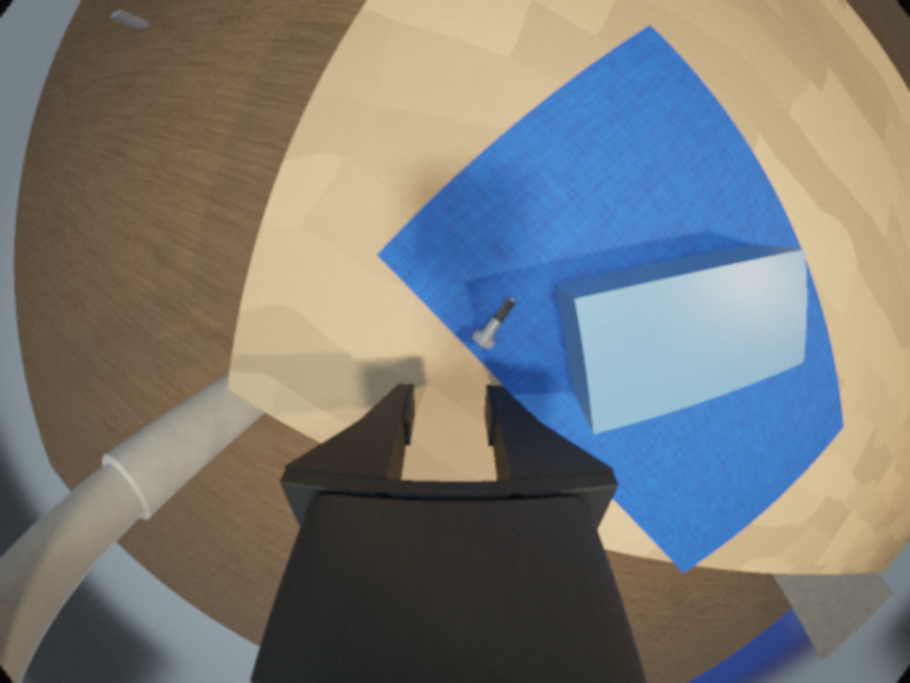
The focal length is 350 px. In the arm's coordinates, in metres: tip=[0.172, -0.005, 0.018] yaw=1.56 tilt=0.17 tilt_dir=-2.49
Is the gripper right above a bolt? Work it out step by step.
Bolt: at (494, 325)
Spot straight below the gripper: (457, 367)
Error right in the image ≈ 0.018 m
Error up in the image ≈ 0.025 m
Image right, in the arm's axes = (cos(yaw), sin(yaw)) = (cos(1.56), sin(1.56)) = (0.011, 1.000)
Image up, in the arm's axes = (-sin(yaw), cos(yaw)) = (-1.000, 0.011)
Move = error right × image right + error up × image up = 0.018 × (0.011, 1.000) + 0.025 × (-1.000, 0.011) = (-0.025, 0.018) m
Goal = tip + move = (0.172, -0.005) + (-0.025, 0.018) = (0.147, 0.013) m
Length of the move = √((-0.025)² + 0.018²) = 0.031 m
Lined up (within 0.02 m)? 0.031 ≥ 0.02, so no
